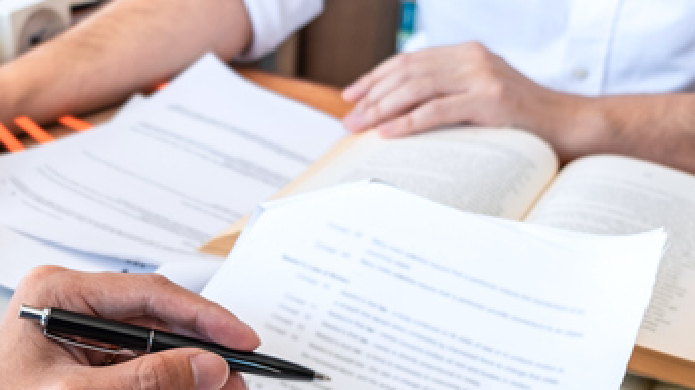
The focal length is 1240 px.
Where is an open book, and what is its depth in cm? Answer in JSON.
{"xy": [601, 205], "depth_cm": 71.2}
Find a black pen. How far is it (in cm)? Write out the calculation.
Position in the image: (156, 342)
Edge pixels: (19, 314), (326, 378)
Size in the image = √((326 − 19)² + (378 − 314)²) = 314 px
Real size ≈ 13.6 cm
Distance = focal length × real size / size in the image = 1240 × 13.6 / 314 = 53.7 cm
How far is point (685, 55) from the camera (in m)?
1.034
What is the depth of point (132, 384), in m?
0.506
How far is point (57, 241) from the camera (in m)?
0.692
